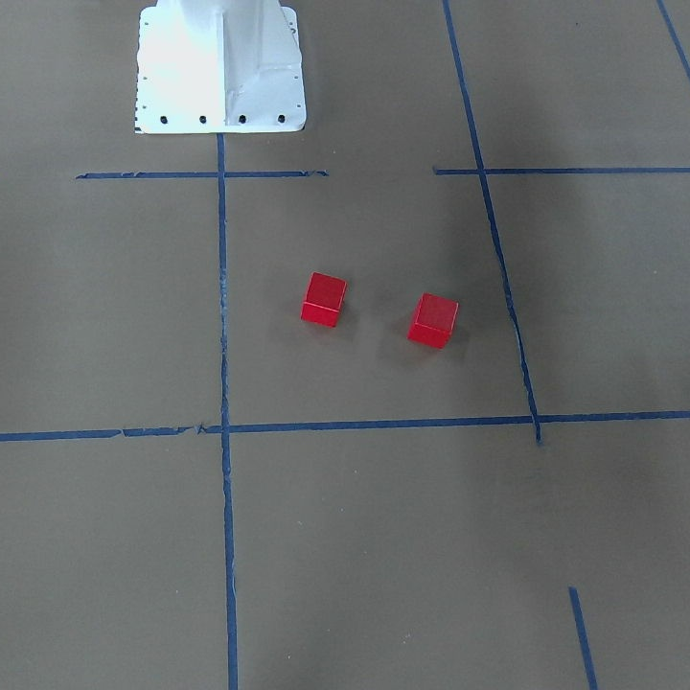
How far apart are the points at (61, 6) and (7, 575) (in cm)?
92.1
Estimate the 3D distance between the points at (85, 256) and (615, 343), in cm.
74.7
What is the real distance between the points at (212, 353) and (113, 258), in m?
0.20
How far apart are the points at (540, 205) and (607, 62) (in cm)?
34.0
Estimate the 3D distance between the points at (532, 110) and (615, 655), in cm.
80.4
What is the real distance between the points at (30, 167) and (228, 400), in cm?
47.2
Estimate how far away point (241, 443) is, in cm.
82.4
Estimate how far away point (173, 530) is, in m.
0.78
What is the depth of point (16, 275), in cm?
91.3
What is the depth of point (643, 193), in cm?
101.5
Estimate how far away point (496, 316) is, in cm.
92.1
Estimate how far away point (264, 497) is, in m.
0.80
